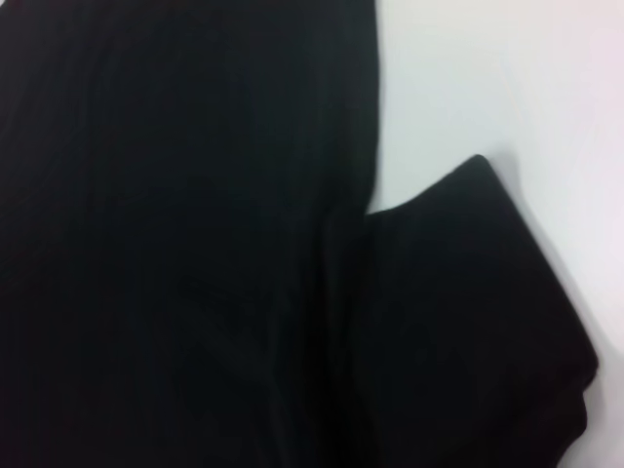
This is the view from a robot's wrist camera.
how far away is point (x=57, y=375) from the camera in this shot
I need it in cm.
37.6 centimeters
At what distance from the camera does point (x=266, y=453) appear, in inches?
10.4 inches
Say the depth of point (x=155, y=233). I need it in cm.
35.9 centimeters
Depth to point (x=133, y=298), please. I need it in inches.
13.9 inches
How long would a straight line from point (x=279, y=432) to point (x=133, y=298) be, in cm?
14.1 centimeters
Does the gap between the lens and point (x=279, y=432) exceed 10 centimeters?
Yep
